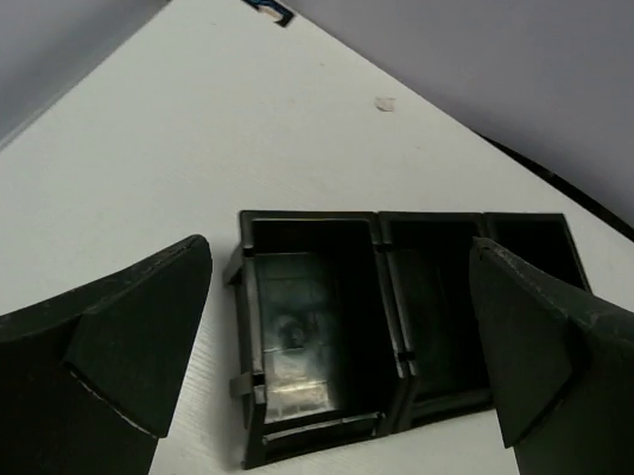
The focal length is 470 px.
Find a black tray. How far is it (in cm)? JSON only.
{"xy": [322, 382], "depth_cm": 40.2}
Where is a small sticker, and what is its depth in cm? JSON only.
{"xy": [261, 2], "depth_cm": 57.5}
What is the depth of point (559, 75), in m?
0.563
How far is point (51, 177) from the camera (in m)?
0.385
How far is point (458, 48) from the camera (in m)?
0.575
